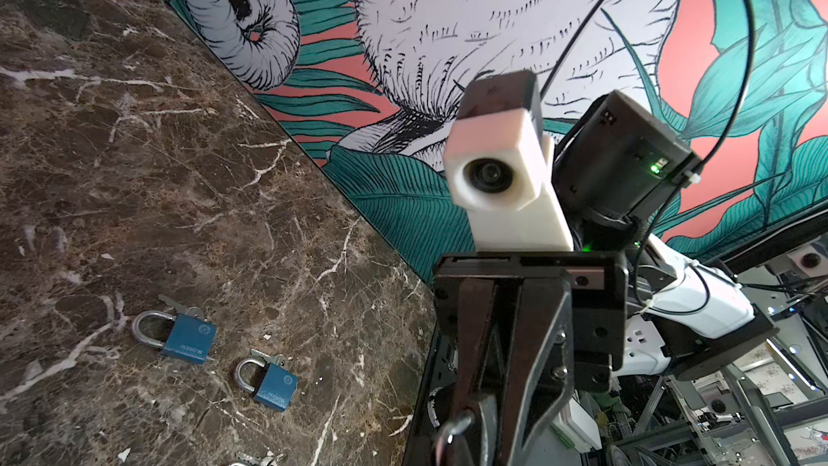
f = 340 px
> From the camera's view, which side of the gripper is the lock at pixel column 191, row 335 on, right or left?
left
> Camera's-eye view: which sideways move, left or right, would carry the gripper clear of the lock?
right
